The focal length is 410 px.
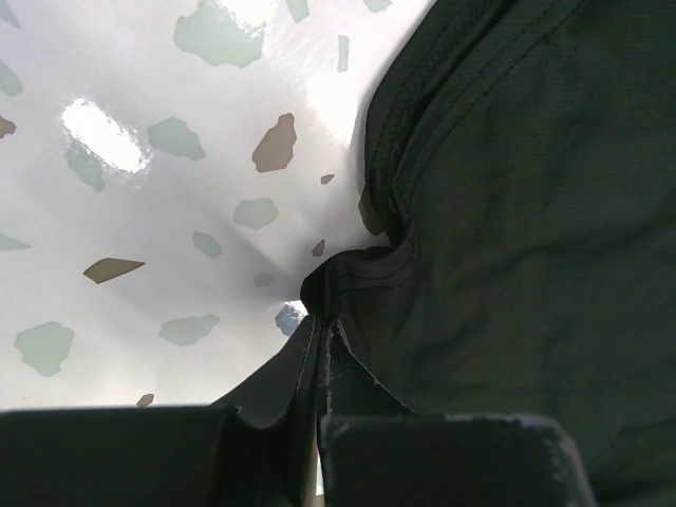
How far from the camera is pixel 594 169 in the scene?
6.52 inches

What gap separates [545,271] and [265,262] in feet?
0.40

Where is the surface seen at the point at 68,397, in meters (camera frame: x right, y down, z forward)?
(-0.103, 0.052, 0.151)

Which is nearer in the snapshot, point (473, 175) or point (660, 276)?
point (473, 175)

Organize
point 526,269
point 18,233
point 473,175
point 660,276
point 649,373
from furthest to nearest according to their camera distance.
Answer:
point 649,373 → point 660,276 → point 526,269 → point 473,175 → point 18,233

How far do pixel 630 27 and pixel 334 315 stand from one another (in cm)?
15.1

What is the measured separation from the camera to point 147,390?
0.519 ft

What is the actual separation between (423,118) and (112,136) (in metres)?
0.10

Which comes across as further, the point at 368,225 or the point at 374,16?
the point at 368,225

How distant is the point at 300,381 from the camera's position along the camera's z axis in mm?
88

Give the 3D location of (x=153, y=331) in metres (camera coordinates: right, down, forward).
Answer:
(-0.070, 0.027, 0.150)

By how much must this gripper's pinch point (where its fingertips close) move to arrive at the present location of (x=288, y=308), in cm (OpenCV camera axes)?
(-1.4, -0.4, 1.2)

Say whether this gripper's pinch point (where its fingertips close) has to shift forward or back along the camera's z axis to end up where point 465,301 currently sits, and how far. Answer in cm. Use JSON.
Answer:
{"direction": "forward", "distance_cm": 2.7}

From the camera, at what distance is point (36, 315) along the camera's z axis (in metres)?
0.14

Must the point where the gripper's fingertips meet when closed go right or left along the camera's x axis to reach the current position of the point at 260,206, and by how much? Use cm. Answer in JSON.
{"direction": "left", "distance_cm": 2.1}

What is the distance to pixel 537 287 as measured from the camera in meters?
0.18

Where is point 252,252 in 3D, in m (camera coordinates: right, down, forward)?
(-0.033, -0.001, 0.148)

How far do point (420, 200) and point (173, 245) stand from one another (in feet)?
0.29

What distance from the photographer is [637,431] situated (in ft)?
0.80

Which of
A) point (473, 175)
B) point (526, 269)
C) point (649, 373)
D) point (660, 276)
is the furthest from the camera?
point (649, 373)

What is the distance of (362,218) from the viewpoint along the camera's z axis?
6.03 inches

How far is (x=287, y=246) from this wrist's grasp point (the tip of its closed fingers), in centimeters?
3.1

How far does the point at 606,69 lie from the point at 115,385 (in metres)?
0.22

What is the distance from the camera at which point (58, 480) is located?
0.099 feet

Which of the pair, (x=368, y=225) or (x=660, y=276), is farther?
(x=660, y=276)

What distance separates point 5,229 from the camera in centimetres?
12.5

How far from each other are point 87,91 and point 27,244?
52 mm
